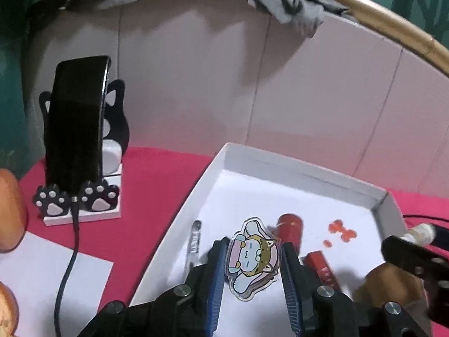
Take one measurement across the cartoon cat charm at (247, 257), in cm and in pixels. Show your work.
True span ≈ 3.0 cm
Edges: (232, 239), (269, 284)
Span in pixels = sqrt((269 - 232)^2 + (284 - 239)^2) = 58 px
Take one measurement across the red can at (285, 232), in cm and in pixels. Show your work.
True span ≈ 2.5 cm
Edges: (276, 232), (301, 234)
Span in pixels = sqrt((301 - 276)^2 + (234 - 232)^2) = 25 px
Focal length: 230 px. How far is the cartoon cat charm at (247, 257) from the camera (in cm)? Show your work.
Distance from the camera = focal length * true span / span in pixels = 230 * 3.0 / 58 = 11.9 cm
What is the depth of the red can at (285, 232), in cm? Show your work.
Distance from the camera = focal length * true span / span in pixels = 230 * 2.5 / 25 = 23.0 cm
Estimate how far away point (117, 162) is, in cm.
24.6
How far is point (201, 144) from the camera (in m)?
0.32
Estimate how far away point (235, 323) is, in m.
0.16
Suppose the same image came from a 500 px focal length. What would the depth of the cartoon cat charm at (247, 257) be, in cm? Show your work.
Distance from the camera = focal length * true span / span in pixels = 500 * 3.0 / 58 = 25.9 cm
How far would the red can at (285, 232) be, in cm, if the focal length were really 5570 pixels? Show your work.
Distance from the camera = focal length * true span / span in pixels = 5570 * 2.5 / 25 = 557.0 cm
